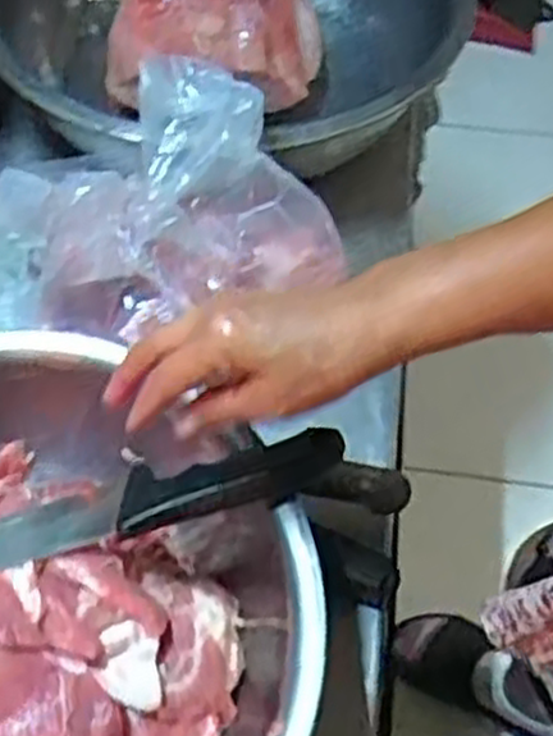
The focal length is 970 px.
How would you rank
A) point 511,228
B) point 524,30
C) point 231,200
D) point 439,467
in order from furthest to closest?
point 524,30, point 439,467, point 231,200, point 511,228

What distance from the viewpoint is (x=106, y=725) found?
54.6 centimetres

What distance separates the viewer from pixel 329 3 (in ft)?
3.357

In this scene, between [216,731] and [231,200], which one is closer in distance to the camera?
[216,731]

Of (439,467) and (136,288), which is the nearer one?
(136,288)

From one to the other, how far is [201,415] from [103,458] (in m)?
0.208

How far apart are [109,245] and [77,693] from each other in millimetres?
289

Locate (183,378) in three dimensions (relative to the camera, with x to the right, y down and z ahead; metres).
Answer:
(-0.048, 0.005, 0.499)

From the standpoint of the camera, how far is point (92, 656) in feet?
1.845

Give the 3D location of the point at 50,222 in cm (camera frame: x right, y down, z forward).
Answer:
(-15.1, -9.8, 63.7)

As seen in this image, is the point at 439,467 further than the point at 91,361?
Yes

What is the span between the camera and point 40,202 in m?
0.633

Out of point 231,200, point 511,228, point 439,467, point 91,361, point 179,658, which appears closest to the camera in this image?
point 511,228

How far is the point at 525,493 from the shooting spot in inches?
56.40

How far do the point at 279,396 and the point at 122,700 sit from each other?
0.680 ft

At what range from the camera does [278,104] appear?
2.896ft

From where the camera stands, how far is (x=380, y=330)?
0.482 metres

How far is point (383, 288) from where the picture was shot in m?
0.485

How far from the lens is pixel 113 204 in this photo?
2.135 ft

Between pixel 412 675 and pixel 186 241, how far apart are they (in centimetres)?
76.5

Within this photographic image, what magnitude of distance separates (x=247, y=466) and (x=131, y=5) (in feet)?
1.593

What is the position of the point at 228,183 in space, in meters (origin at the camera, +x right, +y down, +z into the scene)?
(-0.036, -0.137, 0.715)

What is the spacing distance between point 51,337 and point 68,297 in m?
0.052
